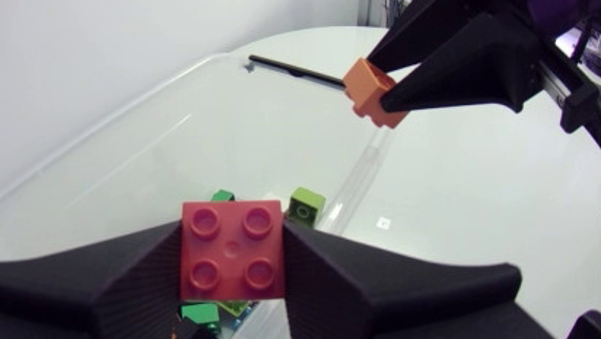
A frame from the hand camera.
(1) What's the depth of the point at x=48, y=224 in this frame?
Solution: 187 mm
(2) what depth is the point at x=94, y=196 at
Solution: 221 mm
(3) What's the straight distance from the point at x=48, y=224 over to the point at x=181, y=317?
Solution: 137 mm
(4) Camera-to-point at x=123, y=117 range?
Solution: 230 mm
(5) Determine whether the point at x=312, y=168 is positioned at a distance of less than 400 mm from the camera.
Solution: Yes
(6) Compare the point at x=152, y=0 with the point at x=181, y=317: which one is closer to the camera?
Solution: The point at x=181, y=317
(7) Tell me the distance from the viewpoint to the point at x=32, y=25.
Solution: 307 mm
